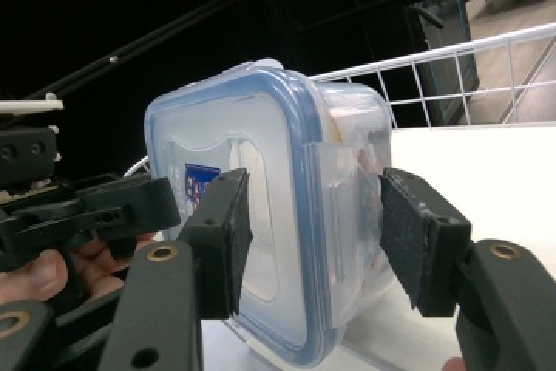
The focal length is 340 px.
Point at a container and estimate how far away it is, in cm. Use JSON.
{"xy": [278, 125], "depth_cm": 9.5}
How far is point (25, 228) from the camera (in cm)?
14.1
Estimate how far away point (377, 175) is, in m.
0.11
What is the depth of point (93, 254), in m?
0.21
